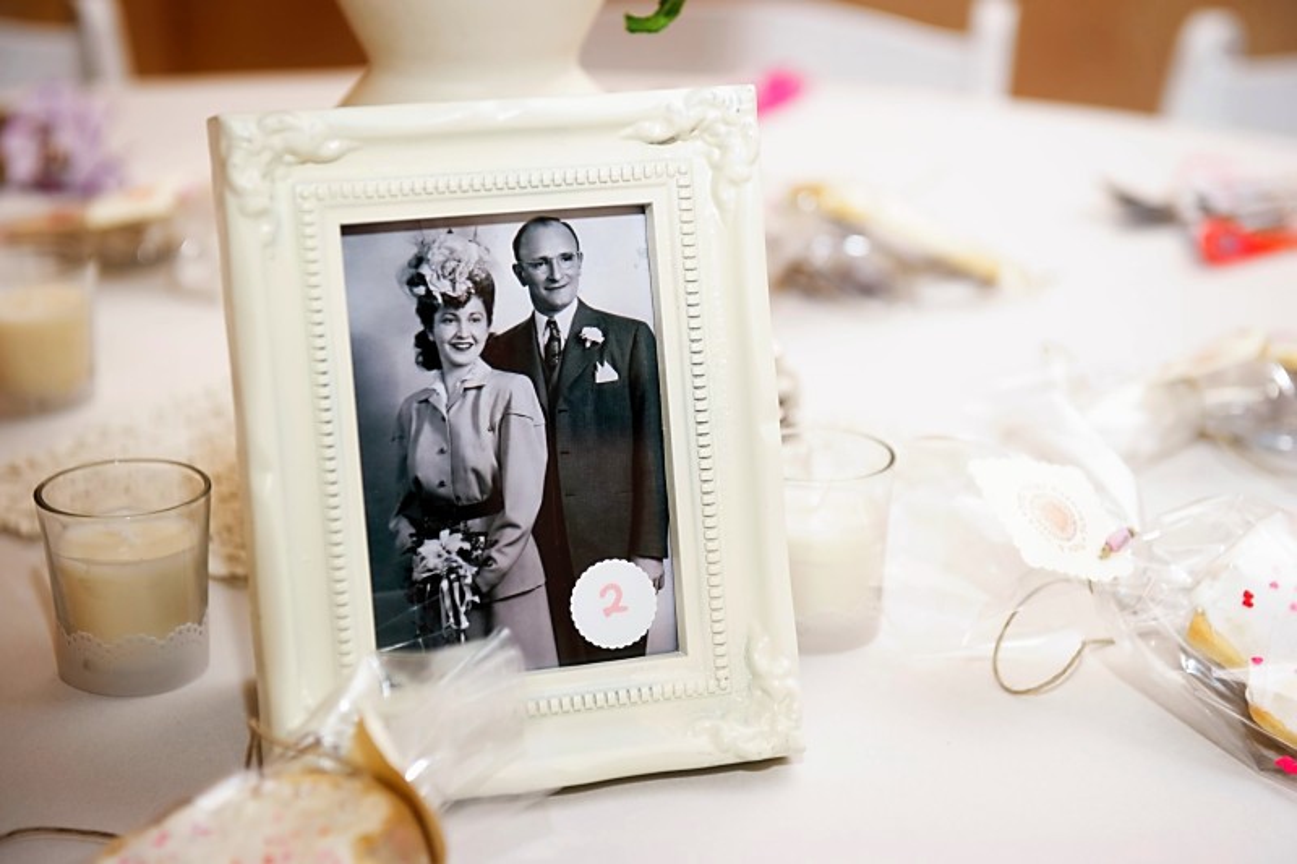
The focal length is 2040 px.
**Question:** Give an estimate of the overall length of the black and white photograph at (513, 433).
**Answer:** 136 mm

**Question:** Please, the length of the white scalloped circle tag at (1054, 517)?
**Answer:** 62 mm

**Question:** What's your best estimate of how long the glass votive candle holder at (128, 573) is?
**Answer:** 76 mm

